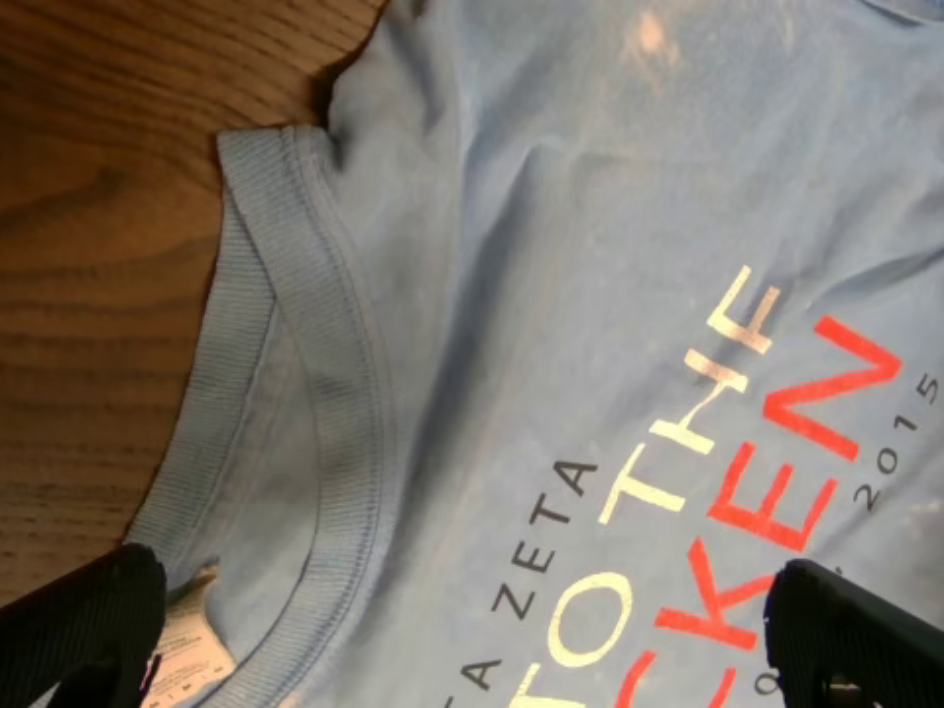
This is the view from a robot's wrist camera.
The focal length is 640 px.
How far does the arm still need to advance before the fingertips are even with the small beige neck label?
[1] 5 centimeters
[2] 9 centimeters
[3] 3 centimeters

1

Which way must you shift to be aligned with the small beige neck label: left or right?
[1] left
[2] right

1

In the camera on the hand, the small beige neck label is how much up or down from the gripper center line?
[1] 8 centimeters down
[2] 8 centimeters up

1

